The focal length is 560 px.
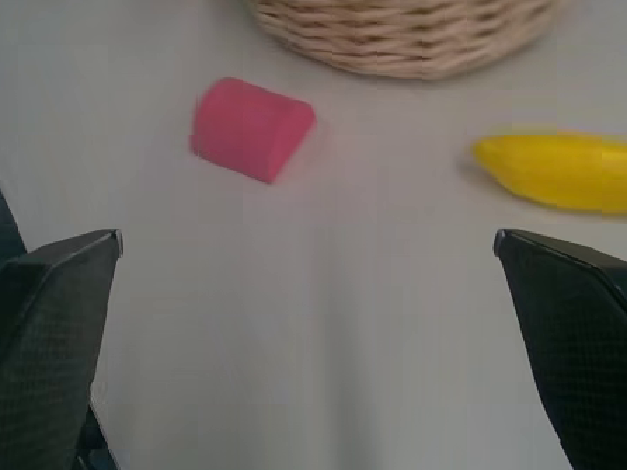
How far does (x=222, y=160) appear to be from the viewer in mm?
286

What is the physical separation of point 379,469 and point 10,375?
174 millimetres

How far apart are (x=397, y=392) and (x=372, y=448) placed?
2.4cm

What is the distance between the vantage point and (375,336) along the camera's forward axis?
0.776ft

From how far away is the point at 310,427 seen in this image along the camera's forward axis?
0.22m

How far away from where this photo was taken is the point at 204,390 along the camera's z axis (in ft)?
0.76

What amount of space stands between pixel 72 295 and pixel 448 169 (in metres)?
0.23

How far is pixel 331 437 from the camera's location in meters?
0.22

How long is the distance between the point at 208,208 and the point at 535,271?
0.21 m

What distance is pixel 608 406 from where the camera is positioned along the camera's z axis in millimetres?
73

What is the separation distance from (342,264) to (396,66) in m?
0.11

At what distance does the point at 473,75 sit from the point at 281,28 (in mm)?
111

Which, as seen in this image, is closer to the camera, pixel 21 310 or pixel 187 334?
pixel 21 310

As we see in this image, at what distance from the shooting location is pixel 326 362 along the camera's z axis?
0.23 meters

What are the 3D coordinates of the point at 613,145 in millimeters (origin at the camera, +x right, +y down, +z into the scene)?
(128, -39, 241)

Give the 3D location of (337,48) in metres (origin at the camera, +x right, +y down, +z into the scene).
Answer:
(0.012, -0.100, 0.290)

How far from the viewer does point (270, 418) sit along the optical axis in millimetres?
223

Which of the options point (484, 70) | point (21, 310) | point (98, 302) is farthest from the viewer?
point (484, 70)

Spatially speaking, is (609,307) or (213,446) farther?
(213,446)

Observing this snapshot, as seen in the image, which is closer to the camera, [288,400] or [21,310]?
[21,310]

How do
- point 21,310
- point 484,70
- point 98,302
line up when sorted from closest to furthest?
1. point 21,310
2. point 98,302
3. point 484,70

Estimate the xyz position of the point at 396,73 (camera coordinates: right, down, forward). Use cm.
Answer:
(4.3, -8.6, 29.1)

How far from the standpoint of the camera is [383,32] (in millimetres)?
269
